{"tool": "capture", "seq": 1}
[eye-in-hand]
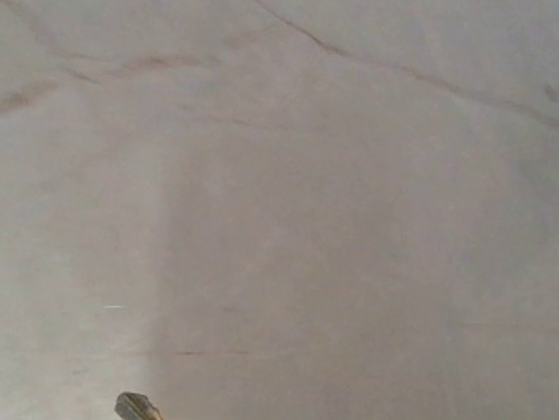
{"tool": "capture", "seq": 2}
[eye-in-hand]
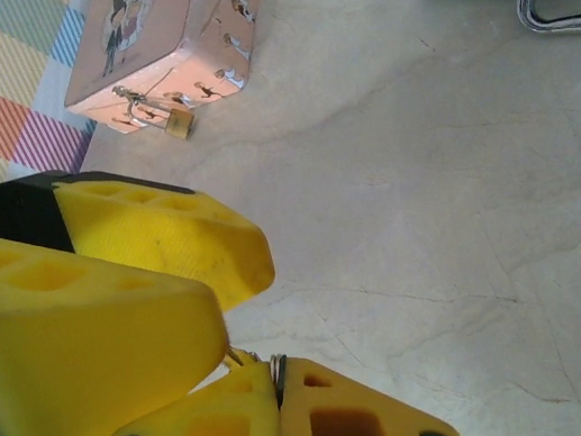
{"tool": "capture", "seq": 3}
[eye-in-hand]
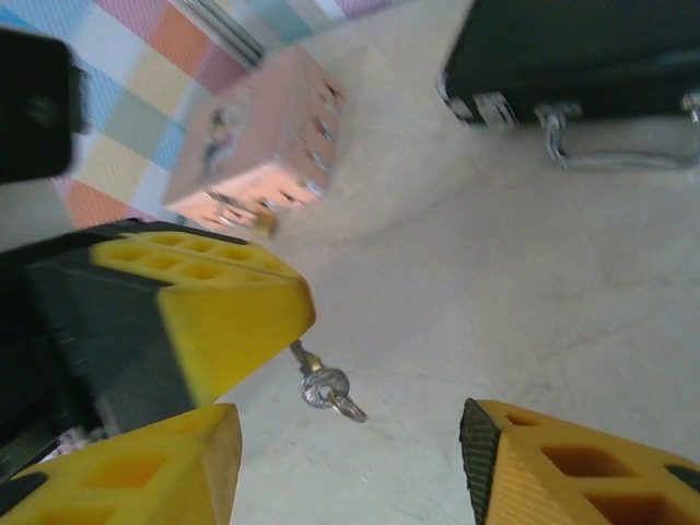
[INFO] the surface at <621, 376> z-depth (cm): 26
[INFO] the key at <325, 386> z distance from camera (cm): 13
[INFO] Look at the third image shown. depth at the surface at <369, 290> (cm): 42
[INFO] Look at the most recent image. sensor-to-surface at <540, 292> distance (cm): 31
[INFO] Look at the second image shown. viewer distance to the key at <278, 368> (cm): 8
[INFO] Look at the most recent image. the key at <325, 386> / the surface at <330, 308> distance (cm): 31
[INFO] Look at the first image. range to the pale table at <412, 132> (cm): 10
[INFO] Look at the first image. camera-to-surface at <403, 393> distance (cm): 10
